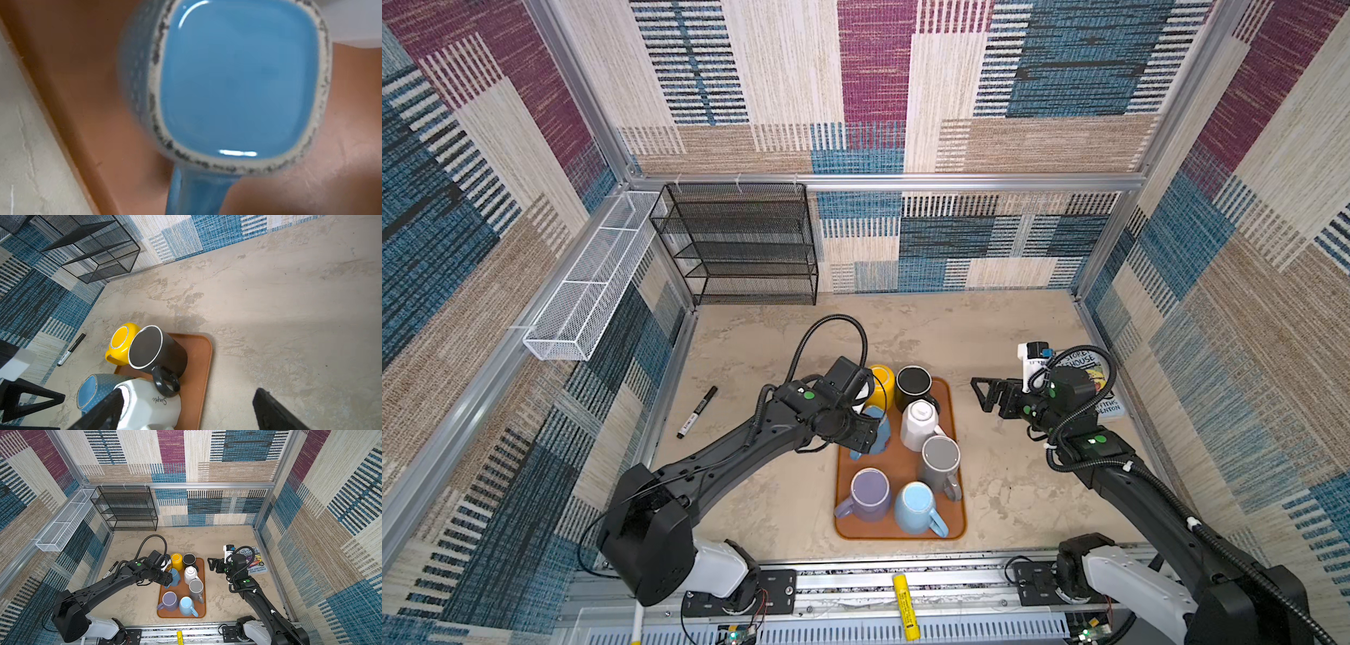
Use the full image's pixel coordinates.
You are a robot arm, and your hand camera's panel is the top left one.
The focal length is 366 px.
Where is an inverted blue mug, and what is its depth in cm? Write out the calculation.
Location: (239, 75)
Edge pixels: (142, 126), (330, 75)
Apparent span = sqrt((330 - 142)**2 + (126 - 75)**2) = 195 px
Actual span ~ 5.3 cm
Depth = focal length * actual span / apparent span = 366 * 5.3 / 195 = 9.9 cm
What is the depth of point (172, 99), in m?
0.096
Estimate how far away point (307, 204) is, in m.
0.217
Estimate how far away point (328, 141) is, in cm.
21.6
